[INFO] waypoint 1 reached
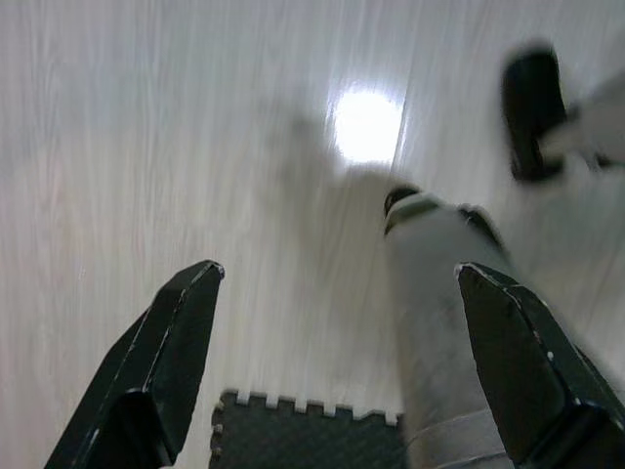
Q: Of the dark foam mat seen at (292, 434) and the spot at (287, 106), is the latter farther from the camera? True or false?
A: False
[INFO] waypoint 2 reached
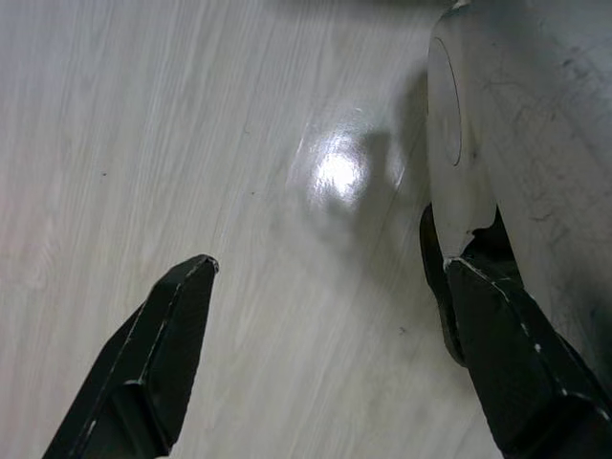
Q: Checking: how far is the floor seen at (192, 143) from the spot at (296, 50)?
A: Just about 6.4 inches.
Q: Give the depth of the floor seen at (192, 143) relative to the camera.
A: 18.3 inches or so.
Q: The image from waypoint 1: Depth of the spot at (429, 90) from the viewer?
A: About 22.1 inches.
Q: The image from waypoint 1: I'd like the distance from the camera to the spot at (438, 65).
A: Around 21.7 inches.
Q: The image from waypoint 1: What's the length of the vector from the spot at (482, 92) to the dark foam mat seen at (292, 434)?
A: Around 25.0 inches, point to point.
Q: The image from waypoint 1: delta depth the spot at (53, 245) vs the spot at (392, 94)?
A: Depth difference is 3.5 inches.
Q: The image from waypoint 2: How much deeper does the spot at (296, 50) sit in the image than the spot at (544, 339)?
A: My estimate is 14.3 inches.
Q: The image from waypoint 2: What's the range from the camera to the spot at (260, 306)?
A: Its depth is about 19.2 inches.
